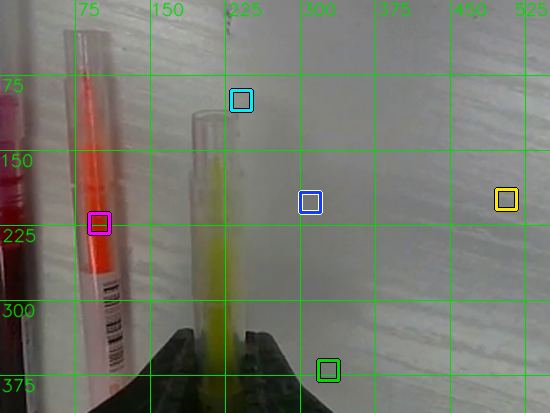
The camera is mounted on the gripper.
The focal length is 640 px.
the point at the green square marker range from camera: 15.8 cm.
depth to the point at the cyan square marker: 14.2 cm.
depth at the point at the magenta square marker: 14.6 cm.
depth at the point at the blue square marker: 14.8 cm.
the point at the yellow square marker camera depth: 14.7 cm.
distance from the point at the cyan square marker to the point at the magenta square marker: 4.3 cm.
